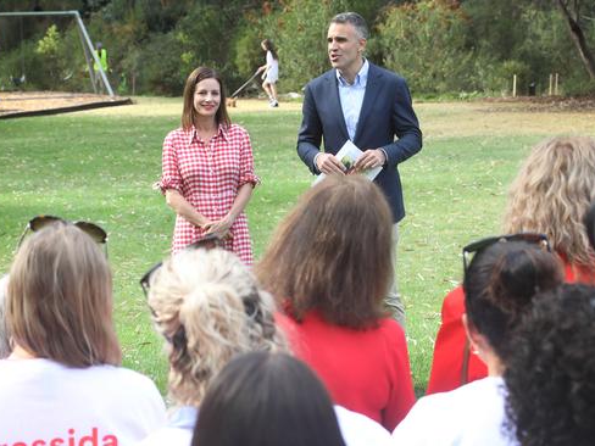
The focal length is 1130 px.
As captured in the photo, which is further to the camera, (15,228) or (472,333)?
(15,228)

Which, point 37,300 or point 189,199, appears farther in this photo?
point 189,199

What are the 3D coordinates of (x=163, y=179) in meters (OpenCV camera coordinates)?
(-0.79, -0.26, 6.67)

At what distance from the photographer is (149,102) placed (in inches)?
1429

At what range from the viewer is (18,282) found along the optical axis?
11.0ft

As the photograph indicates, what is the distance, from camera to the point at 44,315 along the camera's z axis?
333 centimetres

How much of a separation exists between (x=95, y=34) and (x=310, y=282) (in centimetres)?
4681

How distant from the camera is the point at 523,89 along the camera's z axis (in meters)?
38.8

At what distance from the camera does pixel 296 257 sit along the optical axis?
3.81 metres

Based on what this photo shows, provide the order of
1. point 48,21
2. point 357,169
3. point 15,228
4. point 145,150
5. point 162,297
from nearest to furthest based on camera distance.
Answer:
point 162,297
point 357,169
point 15,228
point 145,150
point 48,21

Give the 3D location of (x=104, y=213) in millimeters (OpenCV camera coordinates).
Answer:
(-2266, -107, 13208)

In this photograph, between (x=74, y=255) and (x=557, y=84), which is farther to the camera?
(x=557, y=84)

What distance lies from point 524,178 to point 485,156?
48.4 ft

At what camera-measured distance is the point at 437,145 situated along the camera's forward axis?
20829mm

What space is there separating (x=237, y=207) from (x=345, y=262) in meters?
2.92

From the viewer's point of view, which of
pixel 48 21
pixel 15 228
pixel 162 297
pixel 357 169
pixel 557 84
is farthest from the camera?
pixel 48 21

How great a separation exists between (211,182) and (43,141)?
16.2 metres

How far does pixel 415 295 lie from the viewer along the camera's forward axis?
906 centimetres

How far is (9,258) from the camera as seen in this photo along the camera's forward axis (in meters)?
10.7

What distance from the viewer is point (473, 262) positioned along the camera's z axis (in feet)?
10.6

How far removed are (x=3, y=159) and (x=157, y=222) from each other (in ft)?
25.0

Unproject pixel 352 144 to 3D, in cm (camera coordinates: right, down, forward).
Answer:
(32, -45, 645)

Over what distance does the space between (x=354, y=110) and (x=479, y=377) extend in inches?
114
